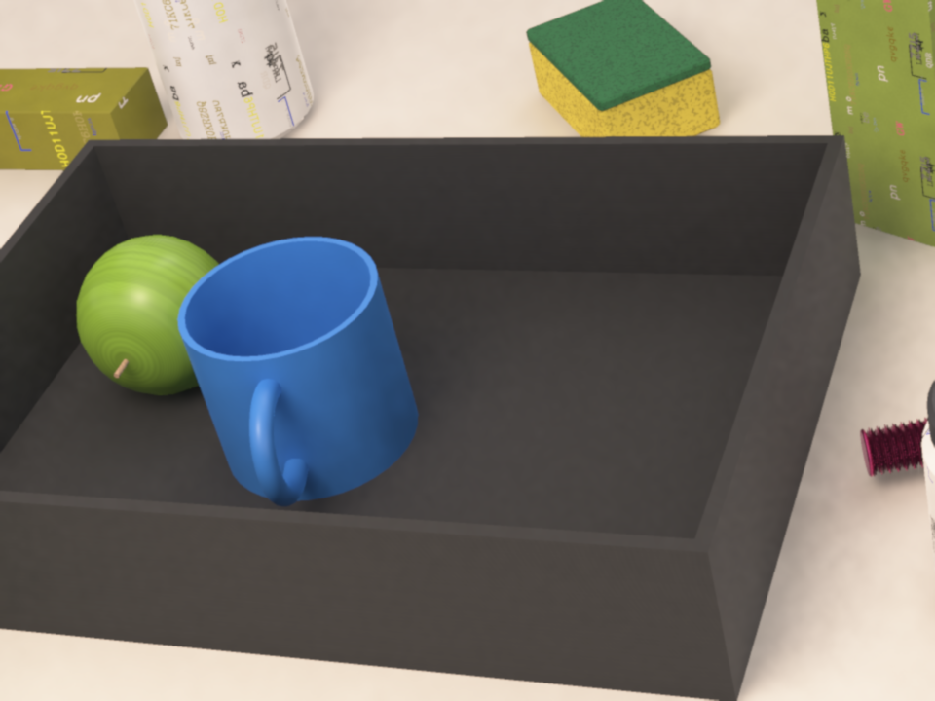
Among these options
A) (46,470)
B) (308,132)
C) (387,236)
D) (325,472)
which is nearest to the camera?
(325,472)

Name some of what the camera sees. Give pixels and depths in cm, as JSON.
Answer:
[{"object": "sponge", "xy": [623, 72], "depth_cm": 103.5}]

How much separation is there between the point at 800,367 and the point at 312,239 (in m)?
0.223

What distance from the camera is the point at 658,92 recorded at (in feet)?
3.368

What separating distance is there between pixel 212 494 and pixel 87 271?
6.94 inches

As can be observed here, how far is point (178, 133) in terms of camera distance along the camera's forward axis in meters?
1.168

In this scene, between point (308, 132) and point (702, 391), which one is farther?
point (308, 132)

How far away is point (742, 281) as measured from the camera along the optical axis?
937 millimetres

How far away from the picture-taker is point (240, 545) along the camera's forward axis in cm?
77.3

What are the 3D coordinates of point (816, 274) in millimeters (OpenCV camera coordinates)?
(144, -31, 841)

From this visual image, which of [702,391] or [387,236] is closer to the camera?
[702,391]

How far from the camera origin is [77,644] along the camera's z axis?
33.10 inches

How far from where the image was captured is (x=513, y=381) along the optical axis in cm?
91.4

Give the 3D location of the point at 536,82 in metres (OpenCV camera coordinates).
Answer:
(0.038, -0.148, 1.128)

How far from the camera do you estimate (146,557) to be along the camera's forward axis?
79.6 cm

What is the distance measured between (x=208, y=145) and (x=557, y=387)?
22.1 cm

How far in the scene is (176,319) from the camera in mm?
914

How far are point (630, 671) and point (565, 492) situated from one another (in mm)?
117
